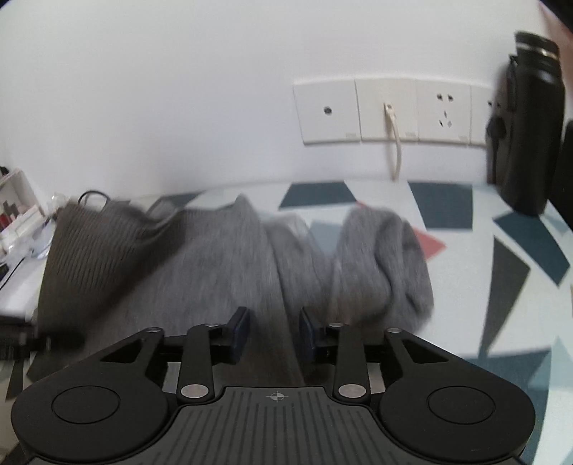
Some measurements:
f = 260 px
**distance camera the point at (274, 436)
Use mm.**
42 mm

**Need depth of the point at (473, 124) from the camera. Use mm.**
272 mm

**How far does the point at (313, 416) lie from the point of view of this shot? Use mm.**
48 mm

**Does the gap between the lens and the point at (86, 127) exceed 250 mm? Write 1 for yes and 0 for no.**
1

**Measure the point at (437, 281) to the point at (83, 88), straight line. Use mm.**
677 mm

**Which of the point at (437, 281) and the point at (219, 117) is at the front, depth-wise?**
the point at (437, 281)

